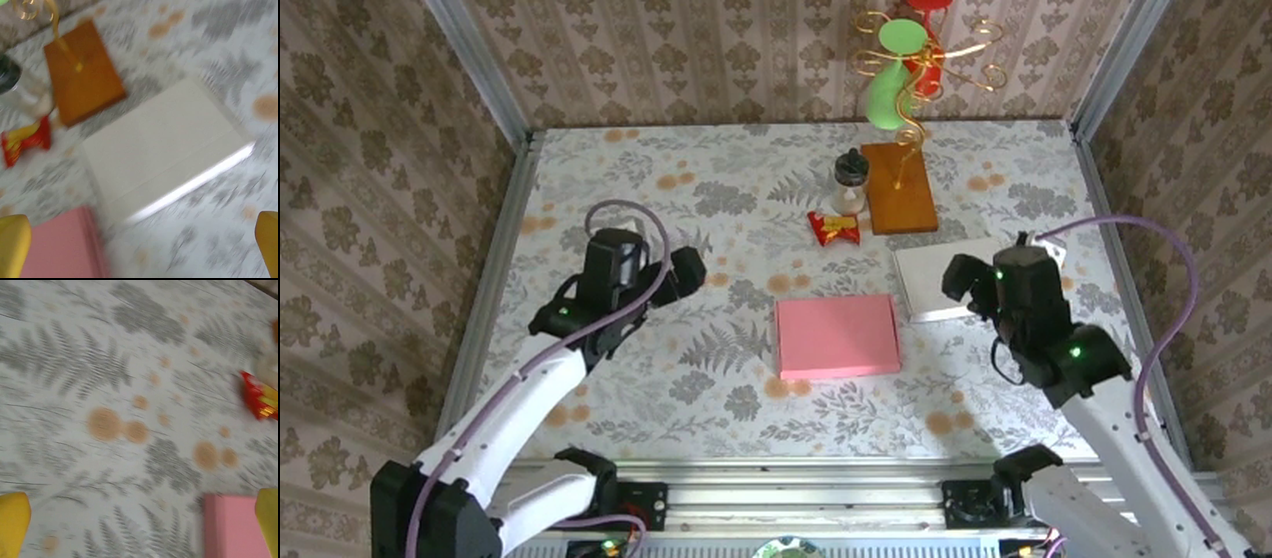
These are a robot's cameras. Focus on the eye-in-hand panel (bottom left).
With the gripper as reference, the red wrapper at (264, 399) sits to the right.
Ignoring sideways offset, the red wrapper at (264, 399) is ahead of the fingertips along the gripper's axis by 25.3 cm.
